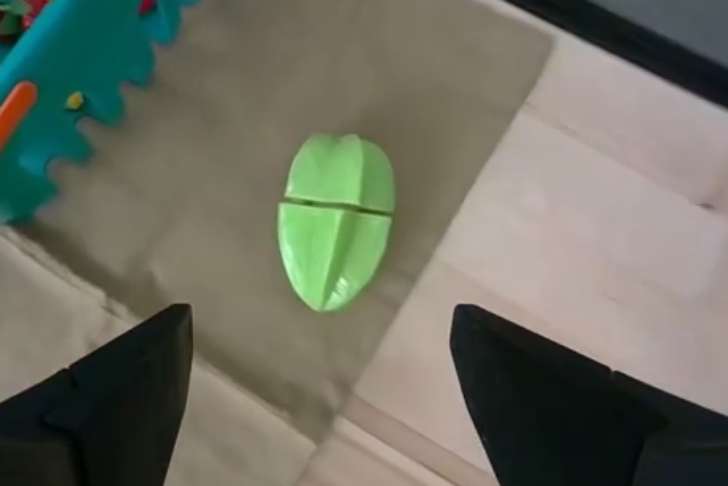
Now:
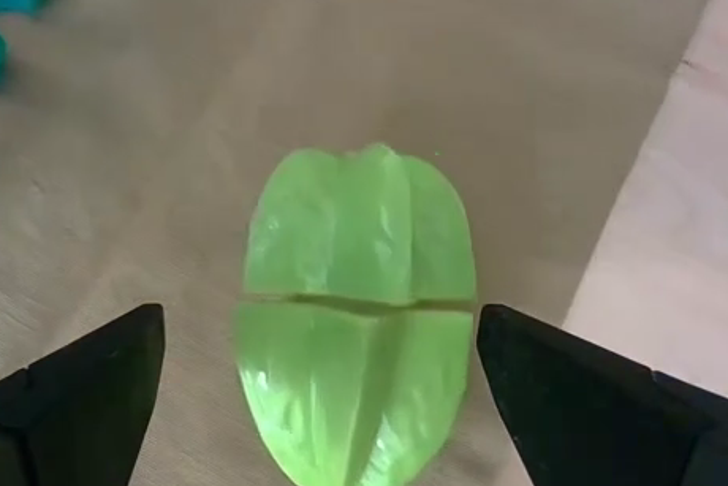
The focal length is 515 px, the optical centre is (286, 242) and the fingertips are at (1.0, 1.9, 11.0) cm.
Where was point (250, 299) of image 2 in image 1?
[284, 204]
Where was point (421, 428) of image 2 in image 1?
[360, 271]
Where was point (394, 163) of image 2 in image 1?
[358, 145]
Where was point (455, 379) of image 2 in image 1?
[378, 249]
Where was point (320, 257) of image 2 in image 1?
[320, 184]
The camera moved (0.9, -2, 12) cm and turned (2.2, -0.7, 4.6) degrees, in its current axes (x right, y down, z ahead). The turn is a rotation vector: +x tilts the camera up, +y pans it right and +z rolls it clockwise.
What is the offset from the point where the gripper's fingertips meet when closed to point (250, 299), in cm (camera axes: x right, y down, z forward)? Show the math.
Same point in image 1: (284, 204)
Lens distortion: small
Corrected for the turn = (284, 204) rotated by (-2.2, 0.7, -4.6) degrees = (288, 224)
Shift in y = 224 − 299 = -75 px
Pixels from centre = 224 − 242 = -18 px
Depth = (focal length × move down − pixels from centre × move ahead) ÷ shift = (515 × (-2) − (-18) × 12) ÷ (-75) = (-1030 − (-216)) ÷ (-75) = -814 ÷ (-75) = 10.9 cm
Right of the camera = (x − centre x) × depth ÷ focal length = (250 − 286) × 10.9 ÷ 515 = -0.8 cm
Down from the camera = (y − centre y) × depth ÷ focal length = (299 − 242) × 10.9 ÷ 515 = 1.2 cm
From the fingertips = (right, down, depth) − fingertips = (-0.8, 1.2, 10.9) − (1.0, 1.9, 11.0) = (-1.8, -0.7, -0.1) cm
Between the fingers? yes
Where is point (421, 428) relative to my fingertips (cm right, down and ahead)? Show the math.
Same point in image 1: (360, 271)
Lens distortion: small
Corrected for the turn = (360, 271) rotated by (-2.2, 0.7, -4.6) degrees = (370, 285)
Shift in y = 285 − 428 = -143 px
Pixels from centre = 285 − 242 = 43 px
Depth = (focal length × move down − pixels from centre × move ahead) ÷ shift = (515 × (-2) − 43 × 12) ÷ (-143) = (-1030 − 516) ÷ (-143) = -1546 ÷ (-143) = 10.8 cm
Right of the camera = (x − centre x) × depth ÷ focal length = (421 − 286) × 10.8 ÷ 515 = 2.8 cm
Down from the camera = (y − centre y) × depth ÷ focal length = (428 − 242) × 10.8 ÷ 515 = 3.9 cm
From the fingertips = (right, down, depth) − fingertips = (2.8, 3.9, 10.8) − (1.0, 1.9, 11.0) = (1.8, 2.0, -0.2) cm
Between the fingers? no
